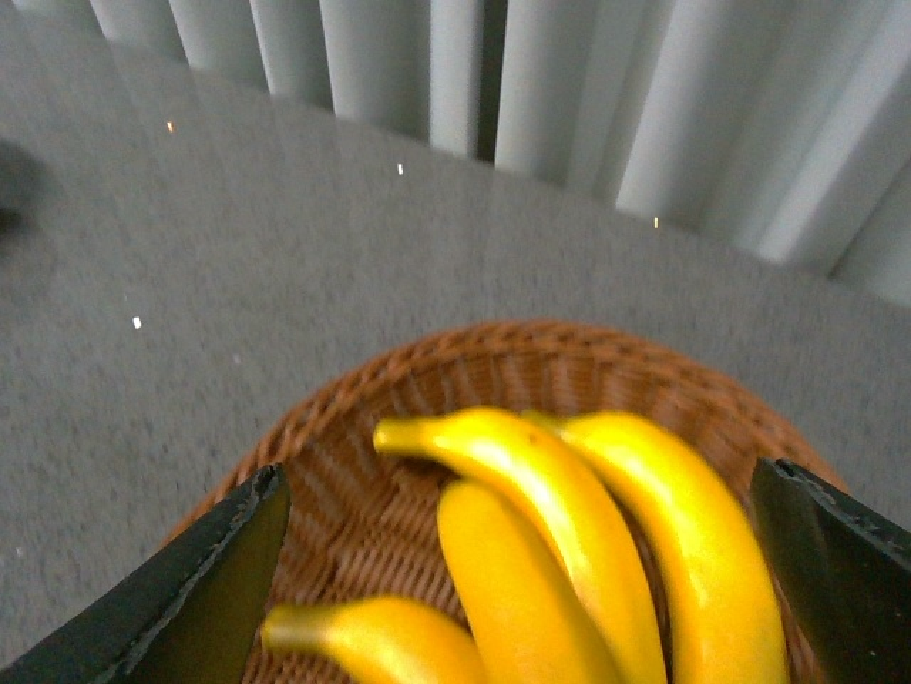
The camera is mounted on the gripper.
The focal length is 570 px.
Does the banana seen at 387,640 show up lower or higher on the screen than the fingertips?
lower
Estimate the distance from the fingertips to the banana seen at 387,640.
5.2 inches
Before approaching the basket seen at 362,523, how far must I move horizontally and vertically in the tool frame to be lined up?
2.1 inches to the left; 5.3 inches down
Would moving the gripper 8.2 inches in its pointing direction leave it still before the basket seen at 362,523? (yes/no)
no
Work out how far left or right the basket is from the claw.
2.1 inches to the left
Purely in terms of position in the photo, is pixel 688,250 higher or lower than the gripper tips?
higher
